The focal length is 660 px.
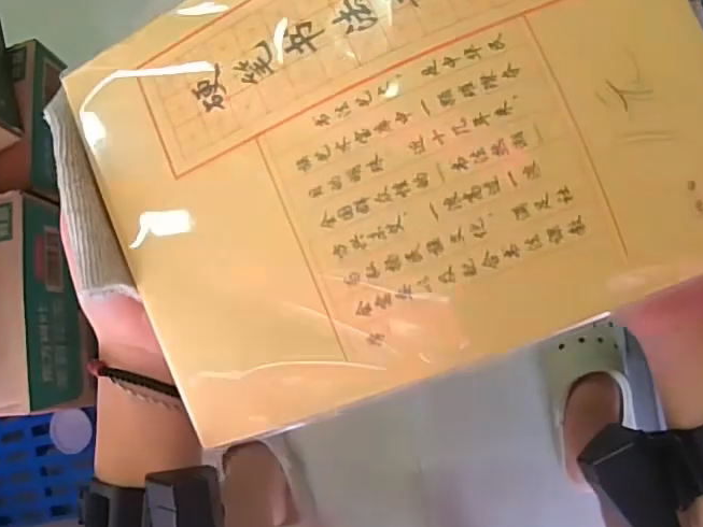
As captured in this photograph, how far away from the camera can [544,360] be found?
0.825m

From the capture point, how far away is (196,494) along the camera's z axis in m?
0.268

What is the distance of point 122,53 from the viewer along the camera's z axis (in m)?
0.273

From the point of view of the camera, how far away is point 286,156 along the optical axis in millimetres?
257

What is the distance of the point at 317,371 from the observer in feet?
0.859

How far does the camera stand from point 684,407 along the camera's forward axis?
0.878 ft

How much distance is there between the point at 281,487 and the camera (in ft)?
2.631
